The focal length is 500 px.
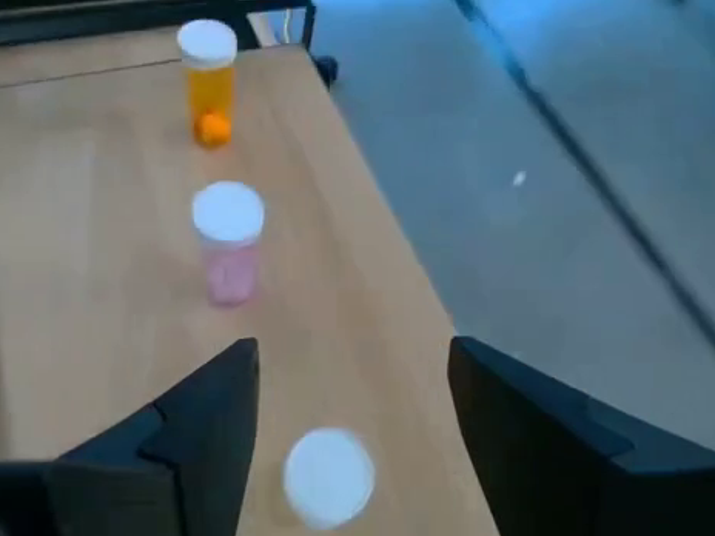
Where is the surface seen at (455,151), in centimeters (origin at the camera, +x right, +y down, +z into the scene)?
(32.5, -39.2, 171.6)

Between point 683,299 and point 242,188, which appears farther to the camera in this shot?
point 683,299

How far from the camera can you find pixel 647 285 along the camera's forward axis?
63.23 inches

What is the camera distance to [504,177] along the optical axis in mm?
1703

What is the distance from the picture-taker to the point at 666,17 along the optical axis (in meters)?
2.383

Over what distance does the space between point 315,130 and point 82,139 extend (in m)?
0.125

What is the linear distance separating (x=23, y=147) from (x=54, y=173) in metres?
0.024

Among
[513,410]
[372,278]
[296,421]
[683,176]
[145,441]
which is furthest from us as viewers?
[683,176]

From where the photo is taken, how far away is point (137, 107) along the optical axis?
26.6cm

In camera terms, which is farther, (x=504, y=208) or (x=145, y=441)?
(x=504, y=208)

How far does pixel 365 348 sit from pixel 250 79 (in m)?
0.176

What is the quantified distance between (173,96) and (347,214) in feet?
0.398

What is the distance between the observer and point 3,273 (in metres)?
0.209

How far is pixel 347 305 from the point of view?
0.238 meters

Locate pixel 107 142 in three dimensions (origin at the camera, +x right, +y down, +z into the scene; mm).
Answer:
(-131, -66, 251)

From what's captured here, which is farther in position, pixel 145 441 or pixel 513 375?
pixel 513 375

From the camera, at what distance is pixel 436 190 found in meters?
1.620

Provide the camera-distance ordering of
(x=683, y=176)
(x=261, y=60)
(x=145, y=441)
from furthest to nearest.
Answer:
(x=683, y=176) → (x=261, y=60) → (x=145, y=441)

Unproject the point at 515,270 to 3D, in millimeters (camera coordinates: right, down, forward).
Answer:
(467, 7, 1533)

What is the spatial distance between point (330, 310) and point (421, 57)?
74.07 inches

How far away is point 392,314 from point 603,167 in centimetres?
183.1

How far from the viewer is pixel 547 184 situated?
1.731 metres

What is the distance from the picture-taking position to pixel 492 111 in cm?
184.9
